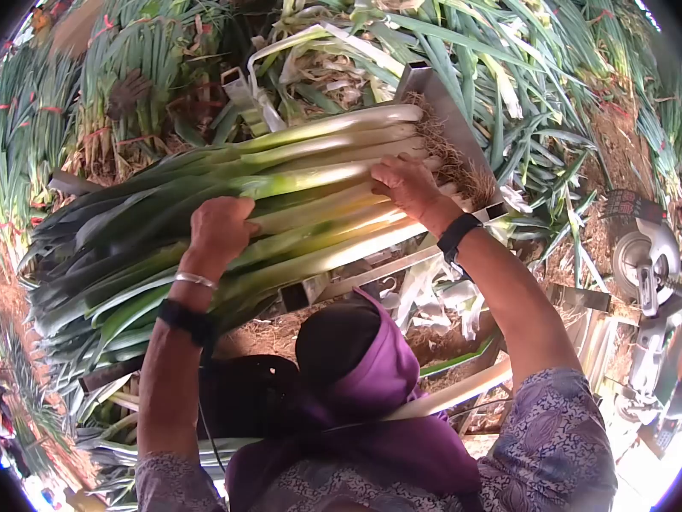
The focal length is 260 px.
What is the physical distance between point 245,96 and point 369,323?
32.0cm

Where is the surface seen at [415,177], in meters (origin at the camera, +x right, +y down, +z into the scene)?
(0.104, -0.109, 0.345)

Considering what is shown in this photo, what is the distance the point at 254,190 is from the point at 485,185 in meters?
0.35

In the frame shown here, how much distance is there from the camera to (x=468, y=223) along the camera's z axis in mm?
297

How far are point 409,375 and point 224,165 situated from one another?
40.4 centimetres

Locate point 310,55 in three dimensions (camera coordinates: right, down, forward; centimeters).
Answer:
(-9.3, -59.5, 60.8)

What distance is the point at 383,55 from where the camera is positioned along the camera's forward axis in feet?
1.75

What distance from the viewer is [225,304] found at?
0.33 meters

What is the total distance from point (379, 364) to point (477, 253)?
0.549 ft

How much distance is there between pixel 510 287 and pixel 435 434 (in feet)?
0.56

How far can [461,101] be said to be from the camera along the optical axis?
55.4 cm

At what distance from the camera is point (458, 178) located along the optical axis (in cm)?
39.7

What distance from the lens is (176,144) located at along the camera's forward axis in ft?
2.00

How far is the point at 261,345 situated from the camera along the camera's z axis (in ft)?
2.25

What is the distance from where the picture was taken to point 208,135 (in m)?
0.66

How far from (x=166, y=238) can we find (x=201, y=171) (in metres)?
0.13

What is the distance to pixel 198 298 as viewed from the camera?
0.797 feet

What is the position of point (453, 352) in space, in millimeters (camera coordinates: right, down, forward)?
(331, 288, 690)
